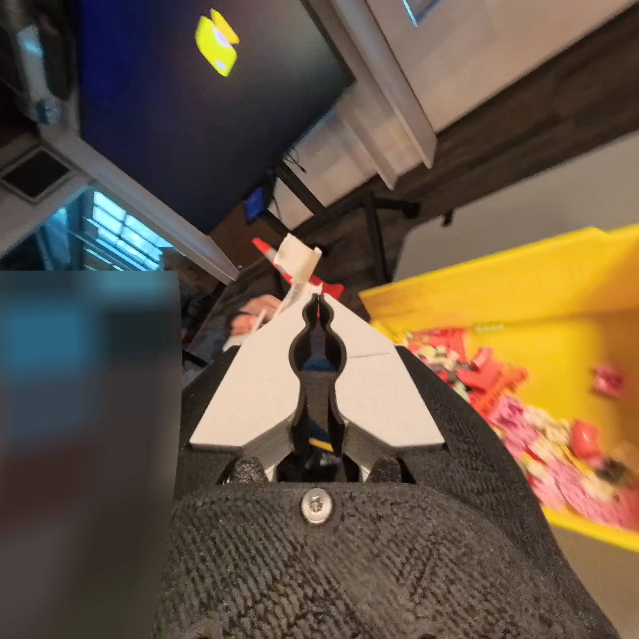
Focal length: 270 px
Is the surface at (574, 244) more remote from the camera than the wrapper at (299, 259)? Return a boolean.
True

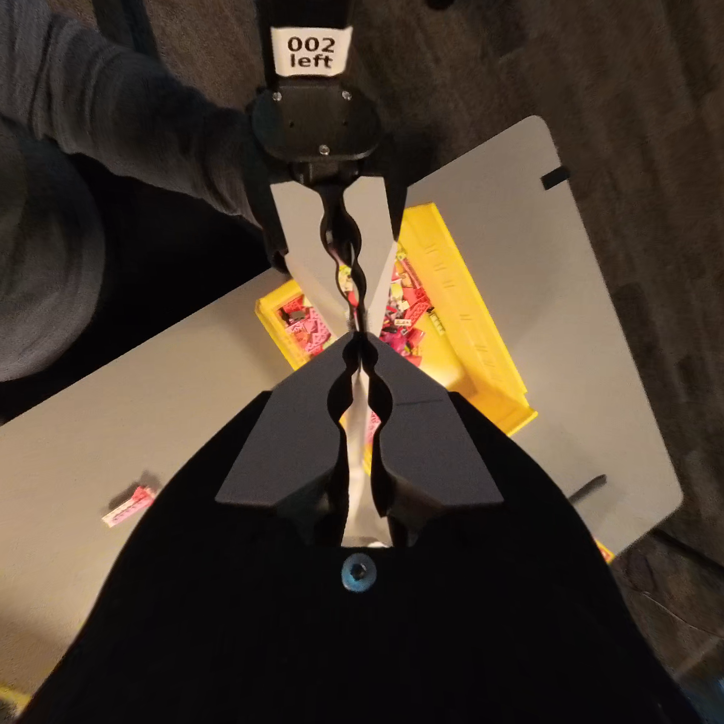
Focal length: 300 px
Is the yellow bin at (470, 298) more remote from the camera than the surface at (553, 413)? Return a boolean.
False

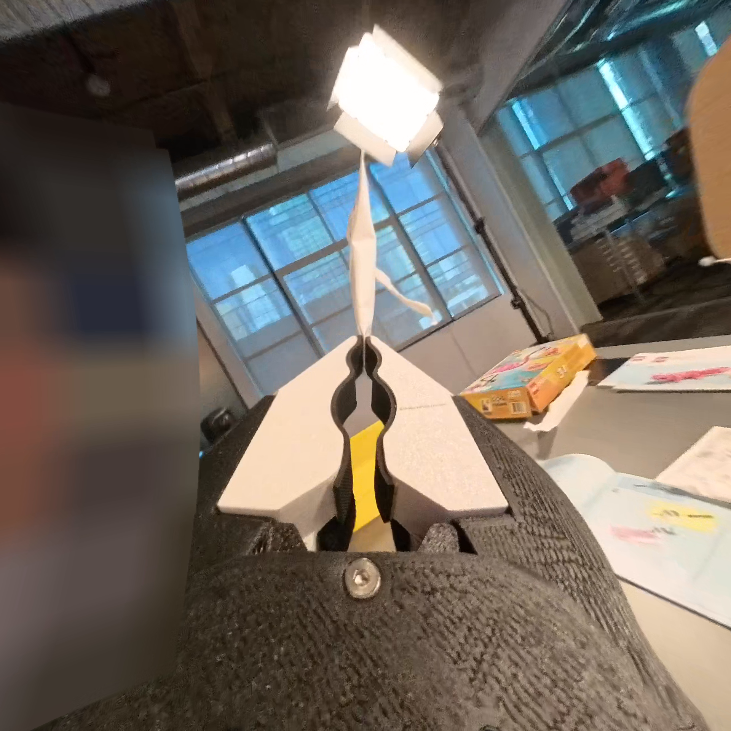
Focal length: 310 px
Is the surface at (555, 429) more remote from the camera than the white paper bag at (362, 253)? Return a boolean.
True

